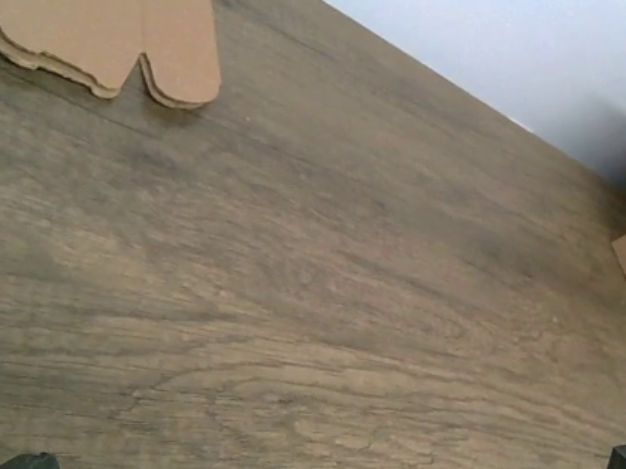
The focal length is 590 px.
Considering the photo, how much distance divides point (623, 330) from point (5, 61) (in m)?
0.559

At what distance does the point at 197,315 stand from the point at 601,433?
0.340 meters

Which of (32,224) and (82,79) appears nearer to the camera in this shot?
(32,224)

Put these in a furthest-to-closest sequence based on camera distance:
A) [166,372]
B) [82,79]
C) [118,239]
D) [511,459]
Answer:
[511,459] → [82,79] → [118,239] → [166,372]

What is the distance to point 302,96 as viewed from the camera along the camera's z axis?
0.443 meters

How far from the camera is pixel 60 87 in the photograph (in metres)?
0.307

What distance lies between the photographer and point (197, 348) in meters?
0.268

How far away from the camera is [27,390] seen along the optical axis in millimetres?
215

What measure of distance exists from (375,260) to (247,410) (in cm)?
15.3

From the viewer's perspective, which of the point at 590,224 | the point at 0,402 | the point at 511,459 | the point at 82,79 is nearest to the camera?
the point at 0,402

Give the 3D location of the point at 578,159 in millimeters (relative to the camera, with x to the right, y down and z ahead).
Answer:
(371, -105, 811)

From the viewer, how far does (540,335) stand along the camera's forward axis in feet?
1.513

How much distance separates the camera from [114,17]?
354mm

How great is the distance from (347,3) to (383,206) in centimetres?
27.1

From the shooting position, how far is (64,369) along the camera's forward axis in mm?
228

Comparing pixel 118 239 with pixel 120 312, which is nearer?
pixel 120 312

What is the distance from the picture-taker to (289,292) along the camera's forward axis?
1.058 ft

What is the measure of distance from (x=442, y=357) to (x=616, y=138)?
567 millimetres

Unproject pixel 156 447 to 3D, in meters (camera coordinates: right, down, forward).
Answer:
(-0.063, 0.085, 0.231)

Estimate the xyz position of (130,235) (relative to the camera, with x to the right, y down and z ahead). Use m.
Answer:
(-0.087, 0.001, 0.282)

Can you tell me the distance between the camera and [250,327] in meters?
0.293

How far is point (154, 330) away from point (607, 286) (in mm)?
508

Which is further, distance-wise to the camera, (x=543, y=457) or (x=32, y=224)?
(x=543, y=457)
